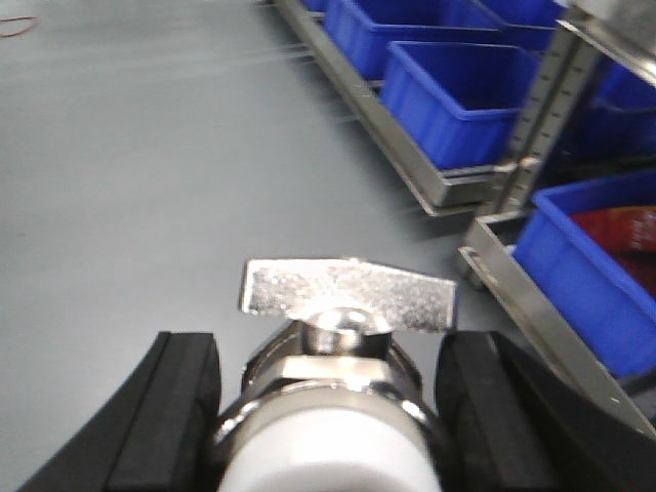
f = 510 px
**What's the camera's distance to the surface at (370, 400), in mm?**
94 mm

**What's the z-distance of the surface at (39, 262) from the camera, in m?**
1.358 m

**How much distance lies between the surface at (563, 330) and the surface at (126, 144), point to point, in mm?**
1448 mm

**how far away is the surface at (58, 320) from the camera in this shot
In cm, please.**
124.5 cm

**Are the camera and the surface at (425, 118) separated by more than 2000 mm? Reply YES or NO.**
NO

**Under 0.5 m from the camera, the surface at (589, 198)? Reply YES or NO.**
NO

